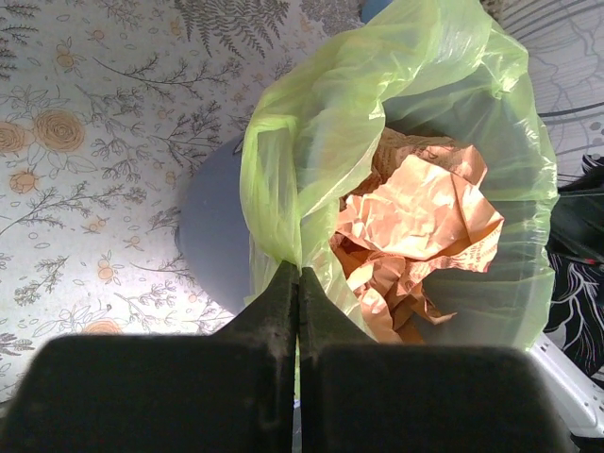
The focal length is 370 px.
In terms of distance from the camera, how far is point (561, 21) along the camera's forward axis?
28.14 inches

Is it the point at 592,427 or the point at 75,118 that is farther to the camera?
the point at 592,427

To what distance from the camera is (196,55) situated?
40.7cm

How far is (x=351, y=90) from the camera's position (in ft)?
0.500

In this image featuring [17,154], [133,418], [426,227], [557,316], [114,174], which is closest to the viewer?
[133,418]

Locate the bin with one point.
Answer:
(213,237)

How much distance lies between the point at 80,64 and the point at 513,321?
0.431m

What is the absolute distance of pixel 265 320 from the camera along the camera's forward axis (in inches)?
3.46

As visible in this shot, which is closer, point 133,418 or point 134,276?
point 133,418

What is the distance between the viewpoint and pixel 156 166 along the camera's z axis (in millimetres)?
385

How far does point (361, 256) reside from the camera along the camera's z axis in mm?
247

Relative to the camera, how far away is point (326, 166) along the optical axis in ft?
0.482

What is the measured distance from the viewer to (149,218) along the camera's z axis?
385 mm

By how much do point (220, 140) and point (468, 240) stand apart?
29.7cm

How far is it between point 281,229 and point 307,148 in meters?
0.035

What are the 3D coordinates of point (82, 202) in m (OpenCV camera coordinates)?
(-0.210, -0.030, 0.349)

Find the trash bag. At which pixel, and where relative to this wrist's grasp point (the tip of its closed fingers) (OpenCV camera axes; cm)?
(311, 141), offset (0.6, -5.3, 0.0)

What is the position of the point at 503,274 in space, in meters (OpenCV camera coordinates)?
(0.154, 0.031, 0.277)

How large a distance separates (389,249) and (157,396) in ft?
0.716
